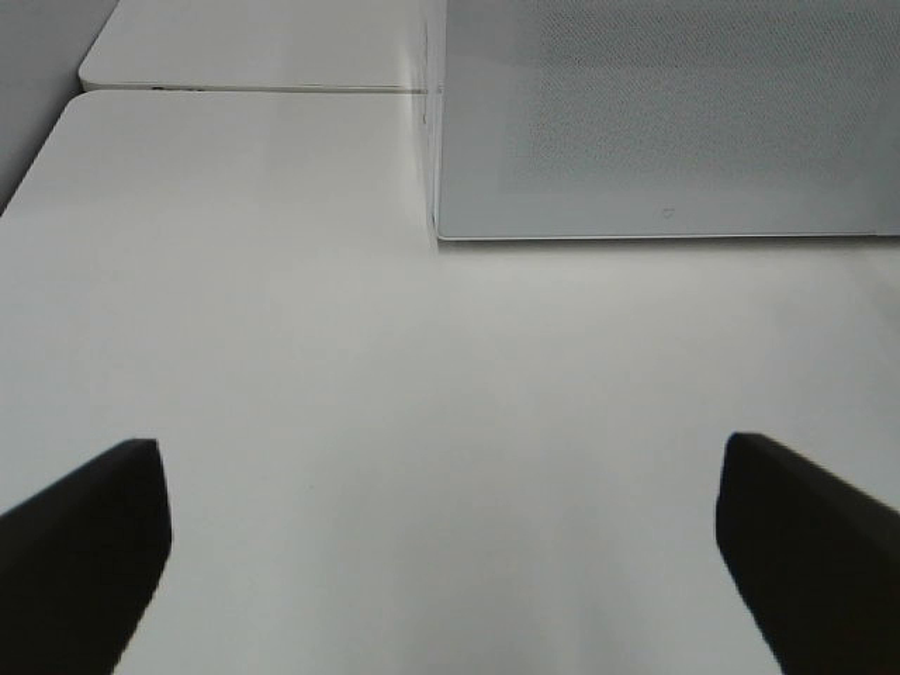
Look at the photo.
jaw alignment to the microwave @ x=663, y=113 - Right 144 mm, up 29 mm
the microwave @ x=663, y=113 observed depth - 449 mm
